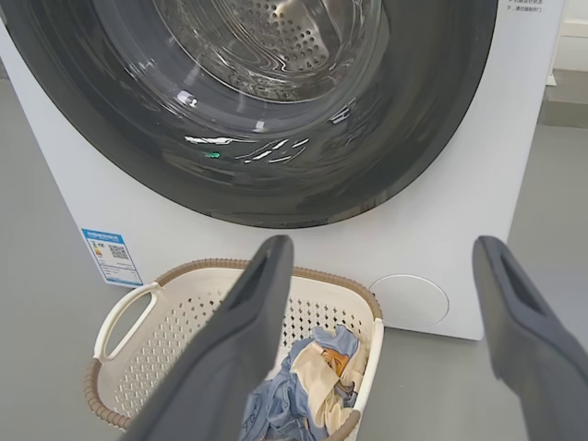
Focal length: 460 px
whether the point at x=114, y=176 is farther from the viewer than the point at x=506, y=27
Yes
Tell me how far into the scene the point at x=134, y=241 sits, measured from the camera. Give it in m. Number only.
0.67
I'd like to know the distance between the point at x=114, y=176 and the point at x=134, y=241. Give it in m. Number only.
0.11
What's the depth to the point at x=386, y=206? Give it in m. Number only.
0.50
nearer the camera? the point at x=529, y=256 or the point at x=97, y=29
point at x=97, y=29
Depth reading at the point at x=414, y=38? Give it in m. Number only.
0.35
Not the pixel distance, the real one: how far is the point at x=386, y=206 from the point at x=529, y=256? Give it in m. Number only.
0.39
